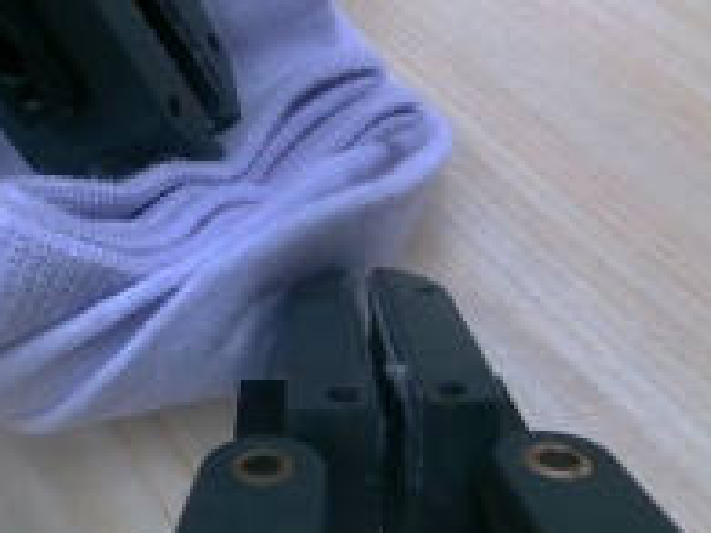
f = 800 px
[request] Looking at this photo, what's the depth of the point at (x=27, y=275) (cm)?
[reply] approx. 7.9 centimetres
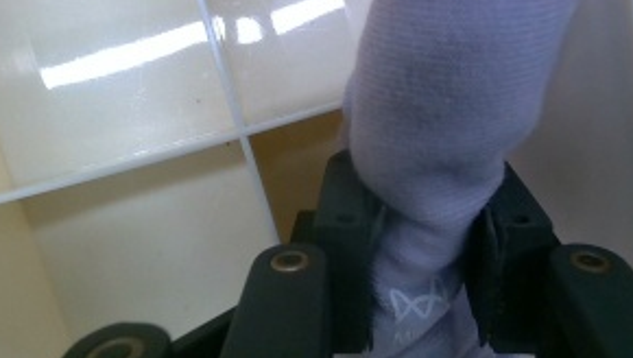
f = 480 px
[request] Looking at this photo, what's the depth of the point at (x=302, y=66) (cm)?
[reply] approx. 12.9 centimetres
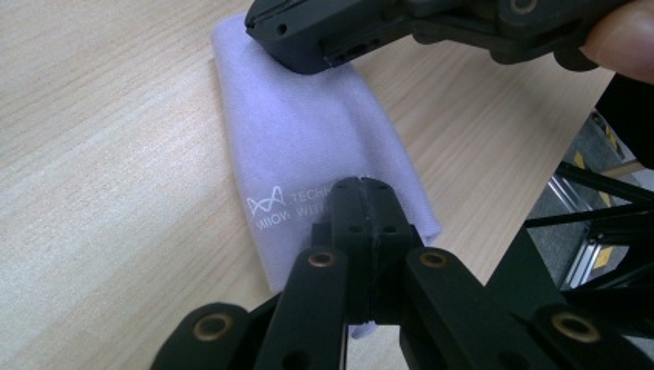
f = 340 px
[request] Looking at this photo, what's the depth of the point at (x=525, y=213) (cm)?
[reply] approx. 16.7 centimetres
